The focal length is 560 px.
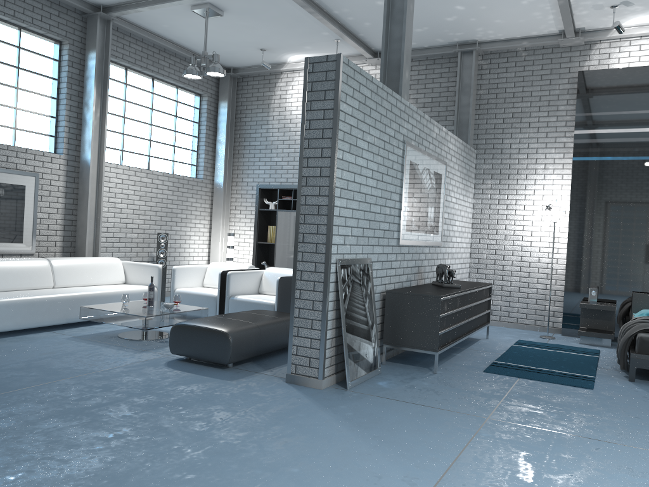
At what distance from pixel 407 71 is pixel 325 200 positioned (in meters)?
2.07

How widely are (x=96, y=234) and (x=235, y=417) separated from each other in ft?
16.5

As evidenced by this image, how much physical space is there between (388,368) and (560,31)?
521 centimetres

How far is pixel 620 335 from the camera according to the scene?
5747mm

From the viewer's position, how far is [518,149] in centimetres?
788

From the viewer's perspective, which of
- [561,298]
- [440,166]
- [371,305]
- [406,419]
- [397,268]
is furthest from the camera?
[561,298]

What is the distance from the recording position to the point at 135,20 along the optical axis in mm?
7876

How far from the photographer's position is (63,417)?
3285 millimetres

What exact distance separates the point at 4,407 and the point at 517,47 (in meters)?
7.31

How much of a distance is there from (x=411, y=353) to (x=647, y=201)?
3774 millimetres

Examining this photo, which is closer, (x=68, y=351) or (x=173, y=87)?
(x=68, y=351)

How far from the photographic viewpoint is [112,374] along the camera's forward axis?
4282mm

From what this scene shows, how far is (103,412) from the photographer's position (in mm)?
3414

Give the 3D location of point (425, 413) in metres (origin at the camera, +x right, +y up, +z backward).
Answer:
(0.68, -1.14, -3.77)

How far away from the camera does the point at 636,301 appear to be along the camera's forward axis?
6.93 meters

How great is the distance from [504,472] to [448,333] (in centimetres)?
243

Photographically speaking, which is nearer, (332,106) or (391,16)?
(332,106)

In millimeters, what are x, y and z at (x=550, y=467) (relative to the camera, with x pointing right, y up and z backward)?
(1191, -1177, -2962)

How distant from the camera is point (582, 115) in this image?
24.2ft

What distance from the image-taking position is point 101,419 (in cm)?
329

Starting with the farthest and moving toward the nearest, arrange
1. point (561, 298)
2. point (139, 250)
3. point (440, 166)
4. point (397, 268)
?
1. point (139, 250)
2. point (561, 298)
3. point (440, 166)
4. point (397, 268)

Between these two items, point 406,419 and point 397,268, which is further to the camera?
point 397,268

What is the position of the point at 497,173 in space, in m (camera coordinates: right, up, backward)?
(2.46, 1.00, -8.01)
